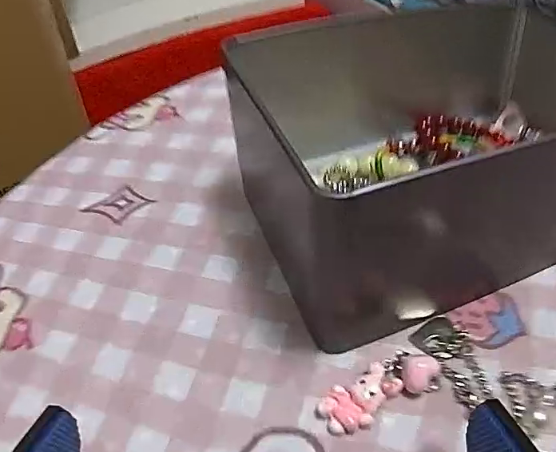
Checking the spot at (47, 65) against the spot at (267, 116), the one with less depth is the spot at (267, 116).
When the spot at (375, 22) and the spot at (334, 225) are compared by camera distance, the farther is the spot at (375, 22).
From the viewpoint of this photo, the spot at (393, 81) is 20.1 cm away.
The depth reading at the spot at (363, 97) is 20.2 cm.
